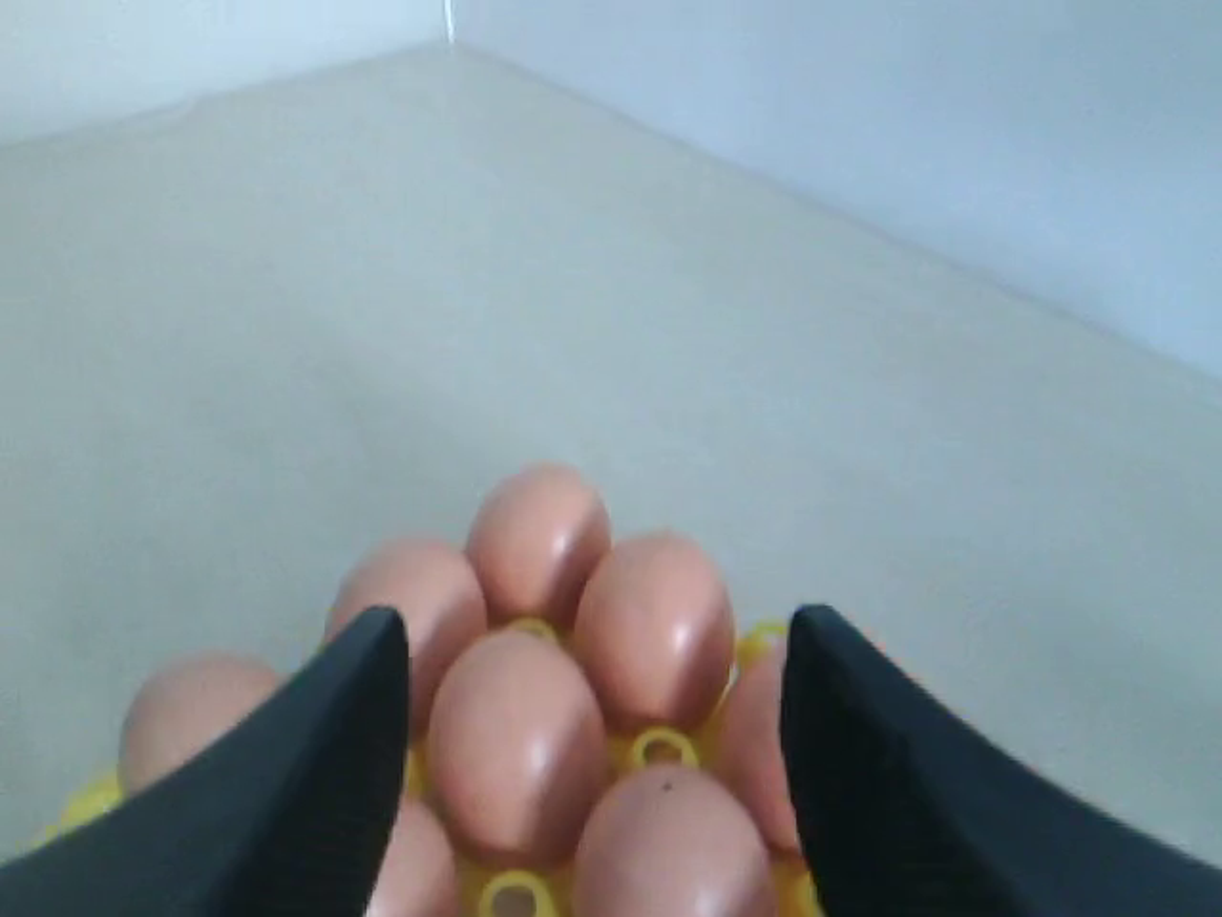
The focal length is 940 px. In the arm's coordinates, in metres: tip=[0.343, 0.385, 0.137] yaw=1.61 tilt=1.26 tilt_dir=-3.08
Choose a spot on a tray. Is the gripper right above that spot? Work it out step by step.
Tray: pixel (665, 747)
Where the gripper would land: below the picture
Error right in the picture: about 0.012 m
Error up in the picture: about 0.055 m
Picture right, in the arm's axes = (cos(yaw), sin(yaw)) = (cos(1.61), sin(1.61)) = (-0.039, 0.999)
Picture up, in the arm's axes = (-sin(yaw), cos(yaw)) = (-0.999, -0.039)
Move = error right * picture right + error up * picture up = 0.012 * (-0.039, 0.999) + 0.055 * (-0.999, -0.039) = (-0.055, 0.010) m
New position = tip + move = (0.343, 0.385) + (-0.055, 0.010) = (0.288, 0.395) m
Length of the move = sqrt((-0.055)^2 + 0.010^2) = 0.056 m
Lined up (within 0.02 m)? 0.056 >= 0.02, so no
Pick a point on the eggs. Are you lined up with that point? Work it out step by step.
Eggs: pixel (518, 734)
Where the gripper would land: below the picture
Error right in the picture: about -0.020 m
Error up in the picture: about 0.044 m
Picture right, in the arm's axes = (cos(yaw), sin(yaw)) = (cos(1.61), sin(1.61)) = (-0.039, 0.999)
Picture up, in the arm's axes = (-sin(yaw), cos(yaw)) = (-0.999, -0.039)
Move = error right * picture right + error up * picture up = -0.020 * (-0.039, 0.999) + 0.044 * (-0.999, -0.039) = (-0.043, -0.022) m
New position = tip + move = (0.343, 0.385) + (-0.043, -0.022) = (0.300, 0.363) m
Length of the move = sqrt((-0.043)^2 + (-0.022)^2) = 0.048 m
Lined up (within 0.02 m)? 0.048 >= 0.02, so no
